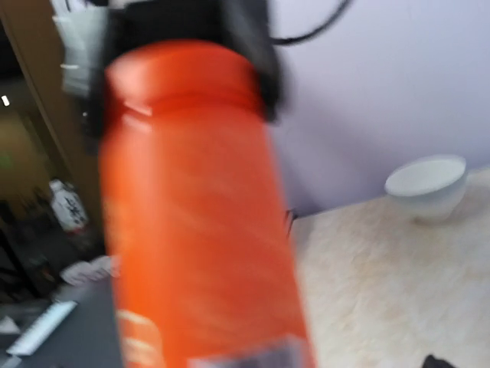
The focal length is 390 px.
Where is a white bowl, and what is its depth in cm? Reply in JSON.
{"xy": [427, 195], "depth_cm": 48.8}
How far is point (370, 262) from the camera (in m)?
0.506
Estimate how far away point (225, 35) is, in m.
0.174
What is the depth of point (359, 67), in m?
0.656
